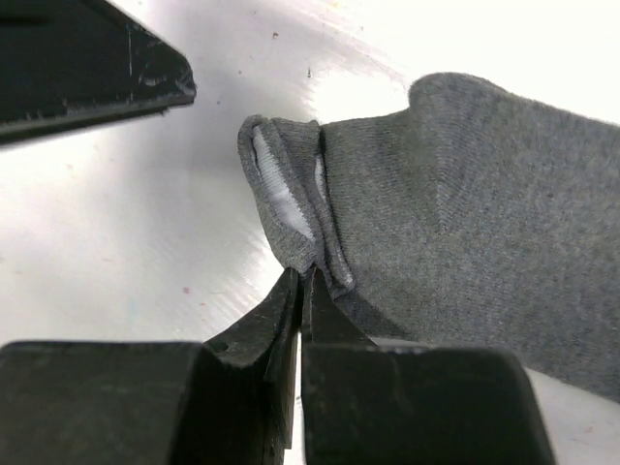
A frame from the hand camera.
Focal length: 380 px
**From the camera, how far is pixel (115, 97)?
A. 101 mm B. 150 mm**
A.

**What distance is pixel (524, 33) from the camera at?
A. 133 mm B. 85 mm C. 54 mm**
A.

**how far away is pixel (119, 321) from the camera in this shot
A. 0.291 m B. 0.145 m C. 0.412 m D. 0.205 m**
D.

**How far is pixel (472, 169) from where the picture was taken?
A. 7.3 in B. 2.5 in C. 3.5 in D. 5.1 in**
D.

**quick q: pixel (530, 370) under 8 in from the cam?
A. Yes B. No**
A.

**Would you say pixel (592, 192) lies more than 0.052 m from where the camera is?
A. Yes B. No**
A.

